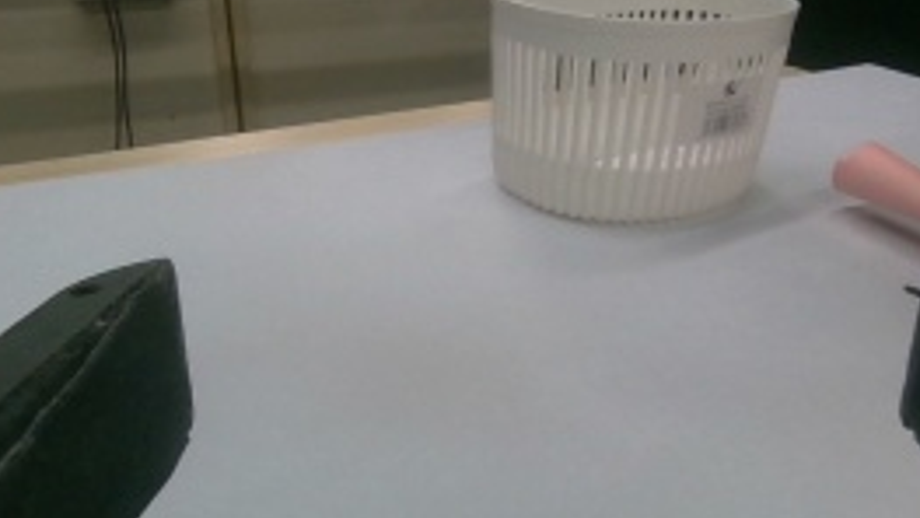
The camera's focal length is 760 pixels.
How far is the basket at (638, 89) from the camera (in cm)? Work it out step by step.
Real size ≈ 14.3 cm
Edge pixels: (491, 18), (776, 92)
Size in the image = sqrt((776 - 491)^2 + (92 - 18)^2) = 294 px
Distance = focal length * real size / size in the image = 760 * 14.3 / 294 = 37.0 cm
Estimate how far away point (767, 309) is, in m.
0.310
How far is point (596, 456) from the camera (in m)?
0.232
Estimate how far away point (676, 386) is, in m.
0.263
